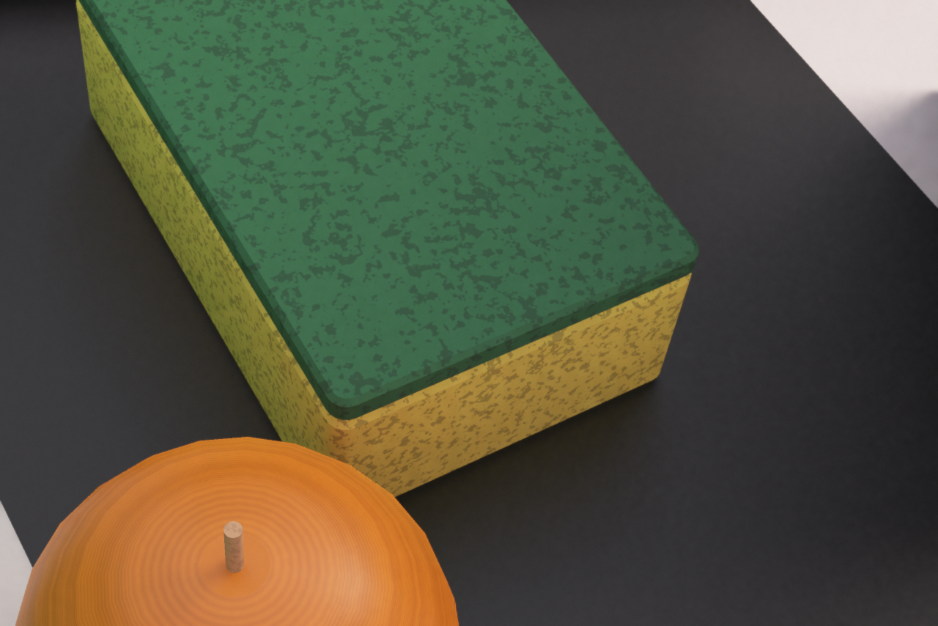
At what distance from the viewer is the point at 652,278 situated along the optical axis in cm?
30.0

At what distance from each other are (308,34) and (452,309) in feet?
0.23

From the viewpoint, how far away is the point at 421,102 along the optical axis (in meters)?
0.32

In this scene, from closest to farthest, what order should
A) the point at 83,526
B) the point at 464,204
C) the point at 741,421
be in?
the point at 83,526 < the point at 464,204 < the point at 741,421

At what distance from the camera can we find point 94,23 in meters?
0.33

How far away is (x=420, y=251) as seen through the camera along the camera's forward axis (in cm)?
29.7

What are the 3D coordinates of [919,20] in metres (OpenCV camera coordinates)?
(0.106, -0.069, 0.402)

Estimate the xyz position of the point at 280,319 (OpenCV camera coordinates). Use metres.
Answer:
(-0.032, 0.001, 0.287)

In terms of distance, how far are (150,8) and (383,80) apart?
4.7 centimetres

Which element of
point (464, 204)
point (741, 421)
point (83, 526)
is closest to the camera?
point (83, 526)

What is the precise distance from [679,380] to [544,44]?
0.09 m

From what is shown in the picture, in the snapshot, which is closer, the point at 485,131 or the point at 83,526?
the point at 83,526

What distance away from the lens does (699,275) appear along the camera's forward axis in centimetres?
35.2

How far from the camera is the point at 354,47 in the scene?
1.064ft

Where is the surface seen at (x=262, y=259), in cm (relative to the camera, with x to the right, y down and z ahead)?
(-3.5, -0.9, 29.3)

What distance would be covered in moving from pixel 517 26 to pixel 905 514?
11.9cm

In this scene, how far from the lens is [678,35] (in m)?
0.39

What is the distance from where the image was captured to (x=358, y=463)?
0.29m

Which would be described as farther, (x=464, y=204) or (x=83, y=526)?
(x=464, y=204)

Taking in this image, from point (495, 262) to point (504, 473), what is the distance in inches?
1.78

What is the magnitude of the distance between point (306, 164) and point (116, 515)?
8.6 cm

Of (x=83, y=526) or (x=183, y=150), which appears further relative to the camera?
(x=183, y=150)

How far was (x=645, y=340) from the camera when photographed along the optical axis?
0.32 m
